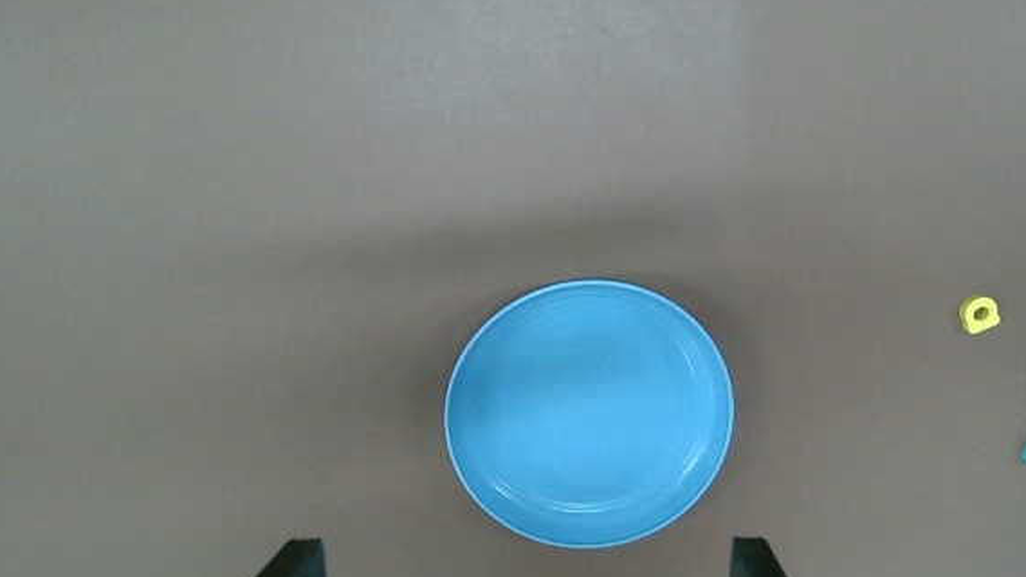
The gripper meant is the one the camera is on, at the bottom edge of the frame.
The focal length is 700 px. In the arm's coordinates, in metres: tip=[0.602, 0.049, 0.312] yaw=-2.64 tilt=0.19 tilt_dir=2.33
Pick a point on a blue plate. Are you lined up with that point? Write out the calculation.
Blue plate: pixel (590, 410)
Where the gripper would land: (534, 256)
Offset right in the picture ≈ 0.036 m
Offset up in the picture ≈ -0.112 m
Picture right, in the arm's axes = (cos(yaw), sin(yaw)) = (cos(-2.64), sin(-2.64)) = (-0.877, -0.481)
Picture up, in the arm's axes = (-sin(yaw), cos(yaw)) = (0.481, -0.877)
Move = offset right * picture right + offset up * picture up = 0.036 * (-0.877, -0.481) + (-0.112) * (0.481, -0.877) = (-0.085, 0.081) m
Target = tip + move = (0.602, 0.049) + (-0.085, 0.081) = (0.517, 0.130) m
Length of the move = sqrt((-0.085)^2 + 0.081^2) = 0.117 m
Lined up (within 0.02 m)? 0.117 >= 0.02, so no
